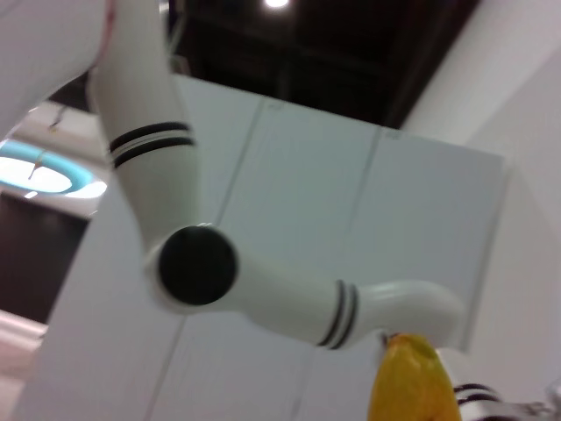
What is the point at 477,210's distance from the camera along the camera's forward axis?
123.1 cm

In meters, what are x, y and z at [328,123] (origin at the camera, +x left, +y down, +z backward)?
(-0.104, -0.221, -1.319)

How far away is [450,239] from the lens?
1.224 meters

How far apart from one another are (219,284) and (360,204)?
36.48 inches

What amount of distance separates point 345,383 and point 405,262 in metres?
0.301

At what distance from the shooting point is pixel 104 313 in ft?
4.074

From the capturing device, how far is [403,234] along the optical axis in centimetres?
123.6

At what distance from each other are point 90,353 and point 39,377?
131 mm

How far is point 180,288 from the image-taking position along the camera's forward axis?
36.1 centimetres

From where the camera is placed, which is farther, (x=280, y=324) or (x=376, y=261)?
(x=376, y=261)

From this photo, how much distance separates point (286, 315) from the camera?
15.58 inches

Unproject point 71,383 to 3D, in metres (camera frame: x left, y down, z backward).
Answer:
(0.490, 0.392, -1.222)

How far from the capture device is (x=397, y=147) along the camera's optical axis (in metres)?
1.288

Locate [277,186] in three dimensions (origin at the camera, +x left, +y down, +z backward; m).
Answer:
(0.022, -0.062, -1.289)

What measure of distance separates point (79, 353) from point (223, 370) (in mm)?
337

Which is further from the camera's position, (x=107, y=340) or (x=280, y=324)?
(x=107, y=340)

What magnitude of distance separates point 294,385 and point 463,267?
460mm

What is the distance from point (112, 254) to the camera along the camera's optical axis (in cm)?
126.6

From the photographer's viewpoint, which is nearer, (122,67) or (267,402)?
(122,67)

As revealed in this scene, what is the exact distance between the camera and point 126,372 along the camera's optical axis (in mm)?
1215

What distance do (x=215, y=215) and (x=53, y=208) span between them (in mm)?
3050
